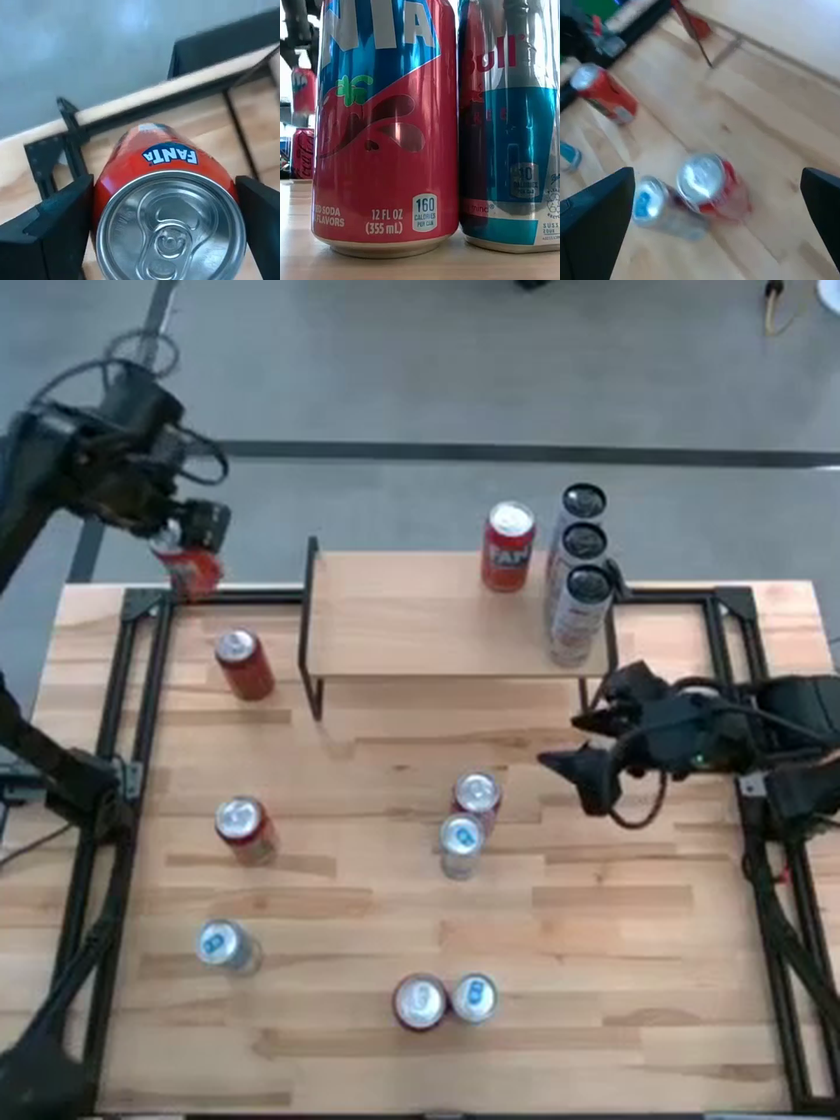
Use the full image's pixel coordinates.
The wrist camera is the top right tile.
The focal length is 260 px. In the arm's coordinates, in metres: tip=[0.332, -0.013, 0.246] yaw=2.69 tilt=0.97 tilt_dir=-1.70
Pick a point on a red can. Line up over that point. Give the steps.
Red can: pixel (707, 183)
Where the gripper would land: (797, 251)
Offset right in the image ≈ -0.063 m
Offset up in the image ≈ 0.053 m
Image right, in the arm's axes = (cos(yaw), sin(yaw)) = (cos(2.69), sin(2.69)) = (-0.900, 0.436)
Image up, in the arm's axes = (-sin(yaw), cos(yaw)) = (-0.436, -0.900)
Move = offset right × image right + offset up × image up = -0.063 × (-0.900, 0.436) + 0.053 × (-0.436, -0.900) = (0.034, -0.075) m
New position = tip + move = (0.332, -0.013) + (0.034, -0.075) = (0.366, -0.088) m
Length of the move = √(0.034² + (-0.075)²) = 0.082 m
Lined up already (within 0.02 m)? 0.082 ≥ 0.02, so no
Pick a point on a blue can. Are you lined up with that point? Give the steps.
Blue can: pixel (654, 203)
Where the gripper would land: (797, 251)
Offset right in the image ≈ -0.116 m
Offset up in the image ≈ 0.036 m
Image right, in the arm's axes = (cos(yaw), sin(yaw)) = (cos(2.69), sin(2.69)) = (-0.900, 0.436)
Image up, in the arm's axes = (-sin(yaw), cos(yaw)) = (-0.436, -0.900)
Move = offset right × image right + offset up × image up = -0.116 × (-0.900, 0.436) + 0.036 × (-0.436, -0.900) = (0.089, -0.083) m
New position = tip + move = (0.332, -0.013) + (0.089, -0.083) = (0.421, -0.096) m
Length of the move = √(0.089² + (-0.083)²) = 0.122 m
Lined up (within 0.02 m)? 0.122 ≥ 0.02, so no
